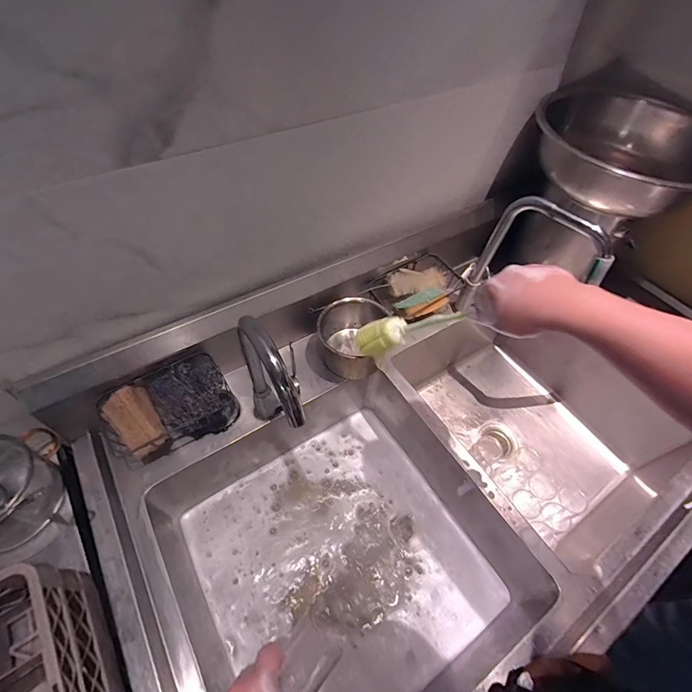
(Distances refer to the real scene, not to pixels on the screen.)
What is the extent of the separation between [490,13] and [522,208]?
14.89 inches

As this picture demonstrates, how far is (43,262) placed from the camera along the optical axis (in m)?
0.478

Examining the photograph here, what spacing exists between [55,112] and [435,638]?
0.988m

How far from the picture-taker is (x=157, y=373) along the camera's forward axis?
26.40 inches

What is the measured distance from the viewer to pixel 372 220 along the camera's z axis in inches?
31.80

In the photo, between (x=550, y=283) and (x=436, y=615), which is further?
(x=436, y=615)

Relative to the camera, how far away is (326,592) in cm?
71.8

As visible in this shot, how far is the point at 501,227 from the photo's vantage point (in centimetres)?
76.0

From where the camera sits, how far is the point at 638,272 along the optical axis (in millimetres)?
1028

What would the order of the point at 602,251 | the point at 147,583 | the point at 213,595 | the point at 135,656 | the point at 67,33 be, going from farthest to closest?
the point at 213,595, the point at 602,251, the point at 147,583, the point at 135,656, the point at 67,33

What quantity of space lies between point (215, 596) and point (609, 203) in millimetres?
1137

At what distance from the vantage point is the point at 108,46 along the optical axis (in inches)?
14.98

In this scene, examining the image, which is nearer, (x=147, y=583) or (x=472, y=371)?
(x=147, y=583)

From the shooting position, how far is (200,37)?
0.412 metres

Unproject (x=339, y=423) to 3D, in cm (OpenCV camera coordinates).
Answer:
(-1.6, 20.2, 96.1)

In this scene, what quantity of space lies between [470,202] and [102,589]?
1108mm

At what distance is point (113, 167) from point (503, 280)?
48.8cm

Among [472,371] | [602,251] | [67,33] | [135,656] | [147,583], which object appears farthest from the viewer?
[472,371]

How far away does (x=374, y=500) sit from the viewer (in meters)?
0.843

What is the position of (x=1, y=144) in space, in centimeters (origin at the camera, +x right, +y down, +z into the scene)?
(-35.9, -21.0, 38.4)

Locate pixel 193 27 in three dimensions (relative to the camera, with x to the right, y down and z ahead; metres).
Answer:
(-0.167, -0.348, 0.403)

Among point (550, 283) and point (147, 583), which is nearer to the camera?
point (550, 283)

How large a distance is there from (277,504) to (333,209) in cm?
65.2
